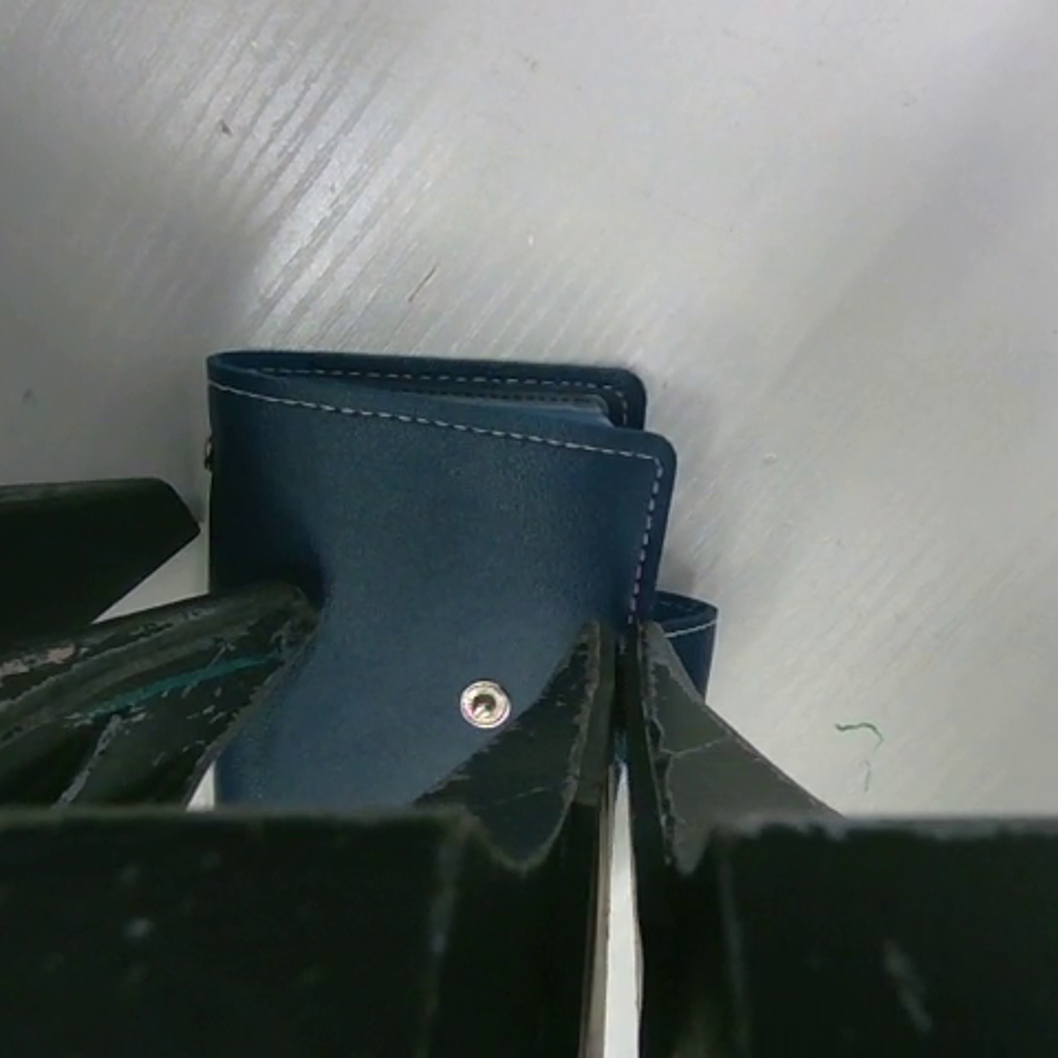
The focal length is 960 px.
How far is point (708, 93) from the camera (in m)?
0.16
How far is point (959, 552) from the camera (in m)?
0.19
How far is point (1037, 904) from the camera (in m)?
0.03
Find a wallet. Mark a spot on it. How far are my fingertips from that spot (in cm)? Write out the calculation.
Where the fingertips would meet: at (617, 639), depth ≈ 15.0 cm
Wallet: at (441, 490), depth ≈ 15.7 cm
Ahead = object depth − fingertip depth = 15.7 − 15.0 = 0.7 cm
Right of the fingertips ≈ -2.9 cm
Down from the fingertips ≈ -2.4 cm
Straight-line distance = √(ahead² + right² + down²) = √(0.7² + (-2.9)² + (-2.4)²) = 3.8 cm
